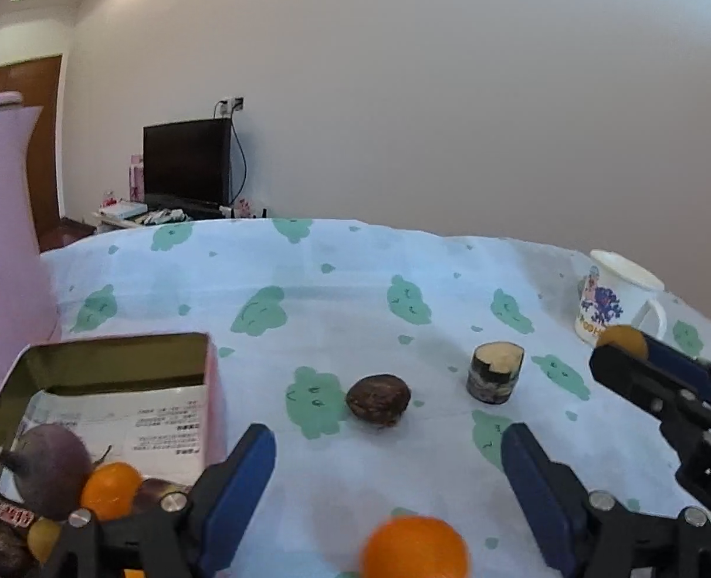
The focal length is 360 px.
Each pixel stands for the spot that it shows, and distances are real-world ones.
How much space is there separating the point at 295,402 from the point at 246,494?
143 mm

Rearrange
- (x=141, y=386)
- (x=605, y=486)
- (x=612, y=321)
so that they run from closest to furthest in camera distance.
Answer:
(x=605, y=486)
(x=141, y=386)
(x=612, y=321)

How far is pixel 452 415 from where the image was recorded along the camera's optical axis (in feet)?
0.75

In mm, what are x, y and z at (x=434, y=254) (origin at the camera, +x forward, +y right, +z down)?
(397, 89, -39)

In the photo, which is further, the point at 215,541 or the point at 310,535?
the point at 310,535

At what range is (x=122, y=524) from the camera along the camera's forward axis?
6.1 cm

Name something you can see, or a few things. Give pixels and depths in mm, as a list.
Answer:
- dark brown fruit [378, 400]: 206 mm
- pink tin [212, 397]: 168 mm
- small dark jar [495, 374]: 230 mm
- orange [413, 565]: 93 mm

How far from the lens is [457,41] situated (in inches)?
42.00

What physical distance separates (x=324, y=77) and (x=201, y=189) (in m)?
0.82

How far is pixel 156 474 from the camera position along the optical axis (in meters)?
0.16

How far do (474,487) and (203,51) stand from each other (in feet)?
7.29

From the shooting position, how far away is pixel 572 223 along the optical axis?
1.10 metres

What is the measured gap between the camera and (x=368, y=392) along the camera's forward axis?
0.21m

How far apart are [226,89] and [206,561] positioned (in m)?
1.99

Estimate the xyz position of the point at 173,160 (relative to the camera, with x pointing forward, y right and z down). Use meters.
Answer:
(1.713, -1.007, -0.731)

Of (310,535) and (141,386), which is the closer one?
(310,535)

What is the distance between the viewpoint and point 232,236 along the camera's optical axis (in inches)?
14.13

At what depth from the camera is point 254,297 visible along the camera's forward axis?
0.33 m
